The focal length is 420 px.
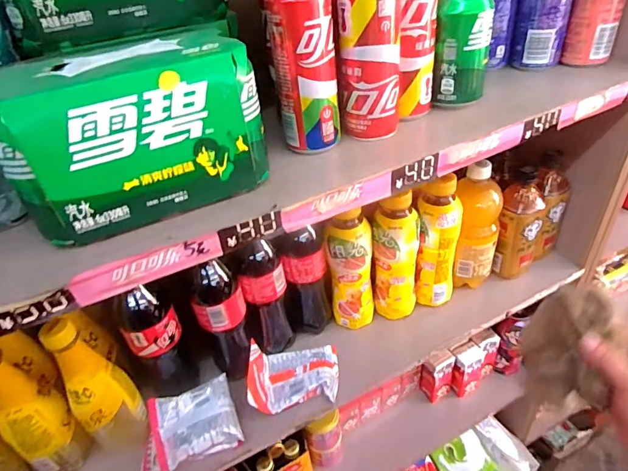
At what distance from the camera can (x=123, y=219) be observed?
0.33 meters

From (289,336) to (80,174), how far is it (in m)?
0.39

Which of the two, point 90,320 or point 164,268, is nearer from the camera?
point 164,268

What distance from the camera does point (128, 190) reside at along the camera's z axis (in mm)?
319

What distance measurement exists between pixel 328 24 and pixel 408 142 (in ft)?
0.55

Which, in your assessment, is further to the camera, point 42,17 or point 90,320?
point 90,320

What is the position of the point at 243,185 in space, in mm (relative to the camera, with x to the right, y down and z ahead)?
(-61, -43, 364)

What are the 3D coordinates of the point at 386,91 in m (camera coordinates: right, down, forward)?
(0.069, -0.138, 0.403)

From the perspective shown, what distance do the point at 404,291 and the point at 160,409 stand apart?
0.36 metres

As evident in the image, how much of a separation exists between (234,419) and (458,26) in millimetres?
506

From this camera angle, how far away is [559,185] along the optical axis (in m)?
0.64

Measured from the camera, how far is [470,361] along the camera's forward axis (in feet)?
2.66

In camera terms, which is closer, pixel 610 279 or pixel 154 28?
pixel 154 28

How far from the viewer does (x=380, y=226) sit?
1.809 feet

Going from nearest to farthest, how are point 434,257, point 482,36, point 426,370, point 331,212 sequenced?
point 331,212 < point 482,36 < point 434,257 < point 426,370

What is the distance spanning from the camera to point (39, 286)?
0.31 metres

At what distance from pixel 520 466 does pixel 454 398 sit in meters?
0.18

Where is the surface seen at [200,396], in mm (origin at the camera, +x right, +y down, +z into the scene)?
(-143, 202, 527)

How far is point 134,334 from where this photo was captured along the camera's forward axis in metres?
0.47

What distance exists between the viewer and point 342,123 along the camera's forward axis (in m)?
0.43

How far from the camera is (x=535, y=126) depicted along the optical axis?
1.468 feet

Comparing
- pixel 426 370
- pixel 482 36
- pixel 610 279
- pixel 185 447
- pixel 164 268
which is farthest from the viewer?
pixel 610 279

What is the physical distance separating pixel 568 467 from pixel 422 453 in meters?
0.84
